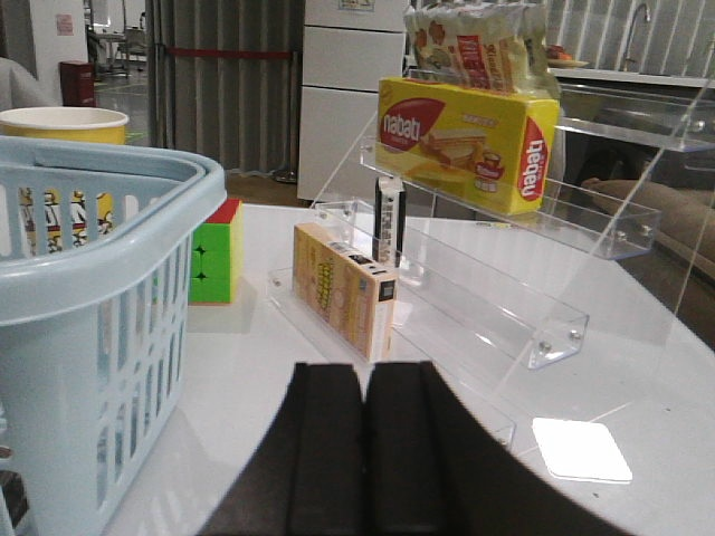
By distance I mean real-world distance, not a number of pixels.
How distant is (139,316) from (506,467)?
251 millimetres

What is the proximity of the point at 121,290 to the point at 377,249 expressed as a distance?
0.309m

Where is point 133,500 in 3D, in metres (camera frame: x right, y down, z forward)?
(-0.134, 0.150, 0.338)

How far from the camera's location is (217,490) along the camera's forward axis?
0.350 m

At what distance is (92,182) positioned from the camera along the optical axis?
1.284 feet

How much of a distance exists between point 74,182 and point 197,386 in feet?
0.596

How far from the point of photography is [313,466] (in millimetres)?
83

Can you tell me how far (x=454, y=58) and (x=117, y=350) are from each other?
15.65 inches

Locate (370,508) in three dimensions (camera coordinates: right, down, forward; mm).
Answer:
(2, 36, 78)

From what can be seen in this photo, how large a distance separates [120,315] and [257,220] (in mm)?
581

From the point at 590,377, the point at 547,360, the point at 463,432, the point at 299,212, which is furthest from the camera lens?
the point at 299,212

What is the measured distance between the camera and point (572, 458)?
15.75 inches

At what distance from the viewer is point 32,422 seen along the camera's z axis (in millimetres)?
238

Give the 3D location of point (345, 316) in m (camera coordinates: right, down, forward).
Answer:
(-0.008, 0.057, 0.504)

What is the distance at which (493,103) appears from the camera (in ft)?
1.443

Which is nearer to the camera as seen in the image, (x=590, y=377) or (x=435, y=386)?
(x=435, y=386)

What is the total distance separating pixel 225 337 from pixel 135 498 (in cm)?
19.5

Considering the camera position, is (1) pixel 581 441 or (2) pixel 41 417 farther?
(1) pixel 581 441

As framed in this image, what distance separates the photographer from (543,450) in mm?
406

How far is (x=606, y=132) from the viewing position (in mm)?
422

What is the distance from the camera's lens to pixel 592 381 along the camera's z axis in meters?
0.498

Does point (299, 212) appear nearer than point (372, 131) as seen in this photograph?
No

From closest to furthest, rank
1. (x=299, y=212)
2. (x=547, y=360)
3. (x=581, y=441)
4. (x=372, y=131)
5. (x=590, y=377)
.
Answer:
(x=547, y=360) < (x=581, y=441) < (x=590, y=377) < (x=372, y=131) < (x=299, y=212)
